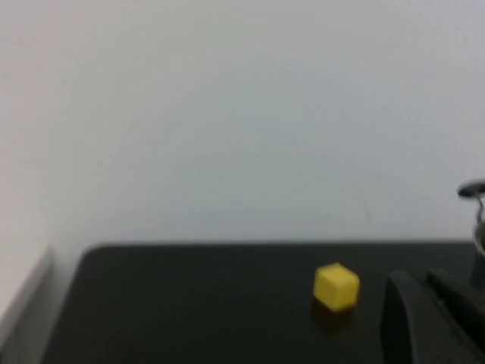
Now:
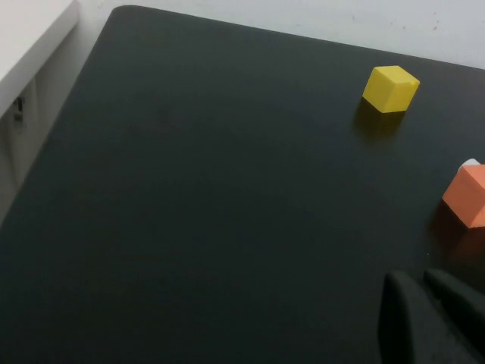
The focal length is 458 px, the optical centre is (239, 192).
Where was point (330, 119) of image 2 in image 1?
[286, 330]
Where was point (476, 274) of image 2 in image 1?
out of view
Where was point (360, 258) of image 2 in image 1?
out of view
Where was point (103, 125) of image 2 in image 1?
out of view
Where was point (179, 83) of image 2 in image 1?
[145, 322]
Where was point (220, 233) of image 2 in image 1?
out of view
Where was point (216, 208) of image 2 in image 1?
out of view
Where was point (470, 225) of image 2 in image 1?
out of view
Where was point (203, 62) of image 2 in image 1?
[166, 291]
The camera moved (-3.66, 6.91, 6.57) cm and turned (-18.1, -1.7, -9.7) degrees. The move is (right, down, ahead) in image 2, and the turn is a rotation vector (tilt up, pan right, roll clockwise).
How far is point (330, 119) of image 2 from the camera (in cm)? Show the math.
Same point in image 1: (286, 330)
Lens distortion: small
Corrected for the turn = (286, 330) rotated by (18.1, 1.7, 9.7) degrees = (286, 189)
Disparity in y = 189 − 119 = 70 px
Pixels from centre = 189 − 192 = -3 px
Depth = (focal length × move down − pixels from centre × move ahead) ÷ disparity = (458 × 6.91 − (-3) × 6.57) ÷ 70 = (3164.78 − (-19.71)) ÷ 70 = 3184.49 ÷ 70 = 45.5 cm
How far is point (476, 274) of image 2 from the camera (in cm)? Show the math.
Same point in image 1: out of view, so can't triangulate
Depth ≈ 33.4 cm
